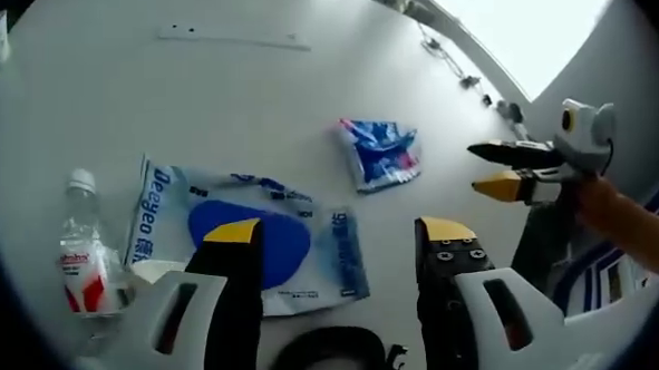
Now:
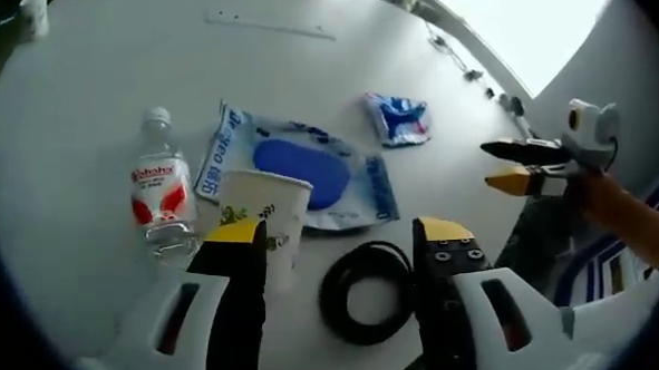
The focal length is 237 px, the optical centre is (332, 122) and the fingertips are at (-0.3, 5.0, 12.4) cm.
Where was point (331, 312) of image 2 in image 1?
out of view
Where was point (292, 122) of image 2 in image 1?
[235, 175]
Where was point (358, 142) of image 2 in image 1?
[326, 189]
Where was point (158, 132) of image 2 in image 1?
[81, 201]
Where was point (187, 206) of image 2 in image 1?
[109, 298]
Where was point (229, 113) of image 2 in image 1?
[153, 172]
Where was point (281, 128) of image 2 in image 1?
[222, 184]
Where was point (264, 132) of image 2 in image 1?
[201, 190]
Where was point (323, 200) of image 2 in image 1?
[275, 275]
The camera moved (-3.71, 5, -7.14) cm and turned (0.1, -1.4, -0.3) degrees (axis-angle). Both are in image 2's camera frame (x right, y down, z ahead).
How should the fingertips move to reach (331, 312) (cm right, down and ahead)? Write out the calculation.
Match in image 1: out of view, so can't triangulate
Depth by eye ≈ 16.3 cm
Right of the camera ≈ -0.1 cm
Down from the camera ≈ 17.1 cm
From the fingertips = (right, down, depth) - fingertips = (-0.1, 17.1, 16.3) - (-0.3, 5.0, 12.4) = (0.2, 12.1, 3.9) cm
Between the fingers? no
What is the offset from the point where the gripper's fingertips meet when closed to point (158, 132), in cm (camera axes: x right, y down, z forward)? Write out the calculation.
Match in image 1: (81, 201)
Lens distortion: too large to triangulate
Depth by eye ≈ 16.7 cm
Right of the camera ≈ -15.3 cm
Down from the camera ≈ 0.8 cm
From the fingertips = (right, down, depth) - fingertips = (-15.3, 0.8, 16.7) - (-0.3, 5.0, 12.4) = (-15.0, -4.2, 4.3) cm
Between the fingers? no
